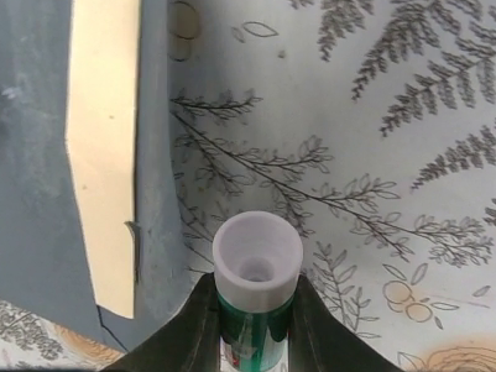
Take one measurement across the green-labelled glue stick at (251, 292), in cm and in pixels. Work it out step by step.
Physical size: about 1.7 cm
Endpoints: (218, 292), (293, 292)
Size in the image = 293 - 218 = 75 px
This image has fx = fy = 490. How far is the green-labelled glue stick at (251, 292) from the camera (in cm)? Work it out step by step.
Depth = focal length * physical size / size in the image = 490 * 1.7 / 75 = 11.1 cm
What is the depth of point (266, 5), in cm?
12.2
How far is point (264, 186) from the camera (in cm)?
15.3
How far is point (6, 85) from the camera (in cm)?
16.3
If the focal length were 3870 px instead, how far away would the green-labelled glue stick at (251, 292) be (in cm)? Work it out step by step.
Depth = focal length * physical size / size in the image = 3870 * 1.7 / 75 = 87.7 cm
